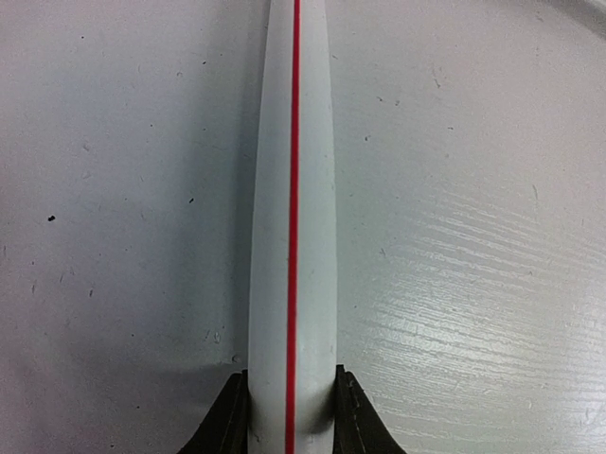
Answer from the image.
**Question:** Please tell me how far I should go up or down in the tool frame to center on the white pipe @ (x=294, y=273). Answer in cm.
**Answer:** Move the gripper 2.9 centimetres up.

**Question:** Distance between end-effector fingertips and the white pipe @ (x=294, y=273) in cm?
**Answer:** 3.6 centimetres away.

